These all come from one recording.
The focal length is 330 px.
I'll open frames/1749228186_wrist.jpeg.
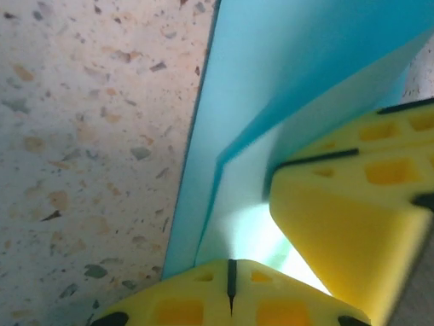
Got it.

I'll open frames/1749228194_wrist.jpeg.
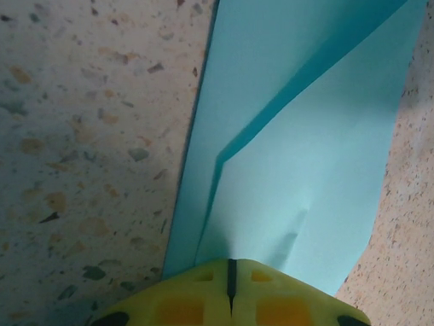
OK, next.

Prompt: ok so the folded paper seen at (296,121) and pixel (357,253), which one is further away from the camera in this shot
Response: pixel (357,253)

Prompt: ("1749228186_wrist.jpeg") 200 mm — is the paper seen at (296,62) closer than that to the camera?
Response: yep

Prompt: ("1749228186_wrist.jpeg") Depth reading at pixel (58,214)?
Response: roughly 62 mm

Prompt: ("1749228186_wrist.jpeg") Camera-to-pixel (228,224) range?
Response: roughly 90 mm

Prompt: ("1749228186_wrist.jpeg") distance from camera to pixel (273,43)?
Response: roughly 82 mm

